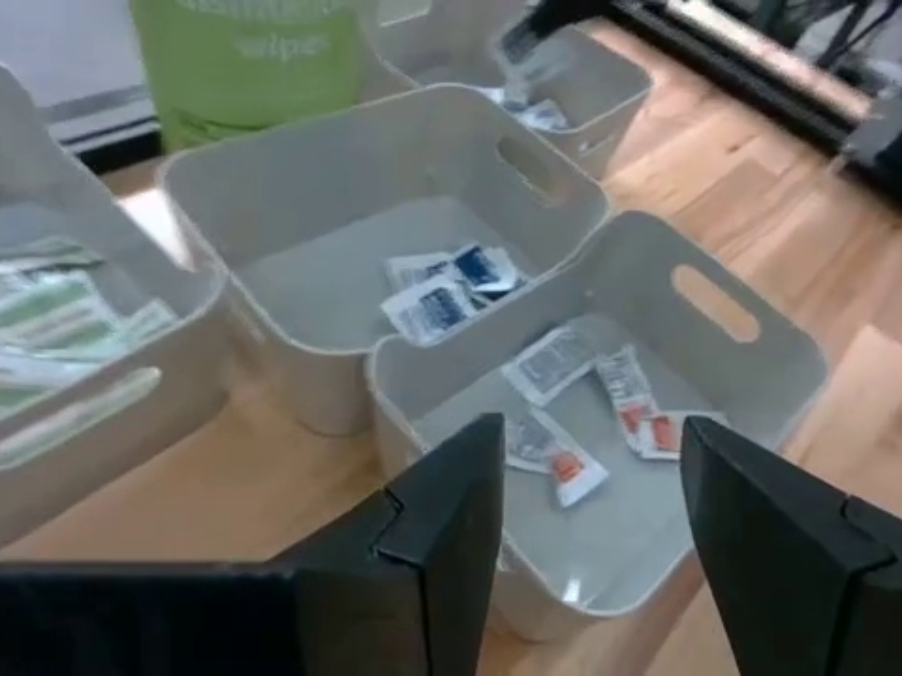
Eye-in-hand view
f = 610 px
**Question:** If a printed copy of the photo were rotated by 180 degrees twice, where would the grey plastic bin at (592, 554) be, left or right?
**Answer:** right

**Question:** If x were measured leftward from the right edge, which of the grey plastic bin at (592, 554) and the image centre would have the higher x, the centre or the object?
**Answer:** the centre

